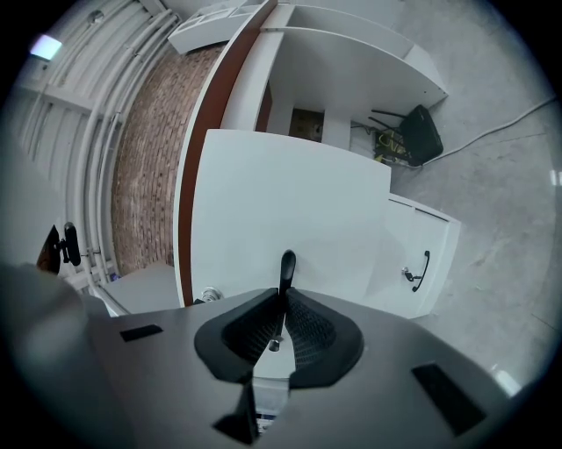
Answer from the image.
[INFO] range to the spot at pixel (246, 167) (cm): 9.5
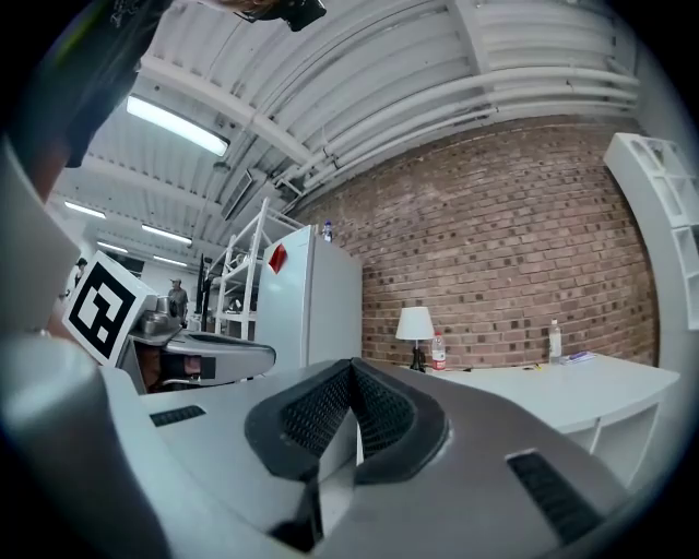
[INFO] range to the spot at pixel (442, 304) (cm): 91.3
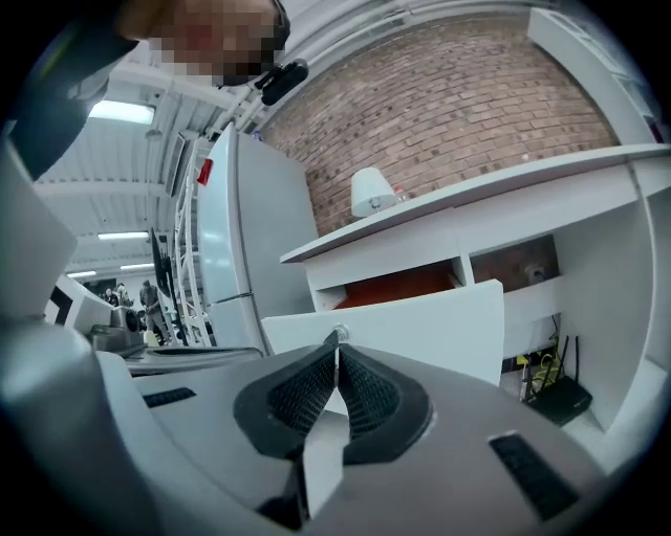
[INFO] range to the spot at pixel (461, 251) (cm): 20.7
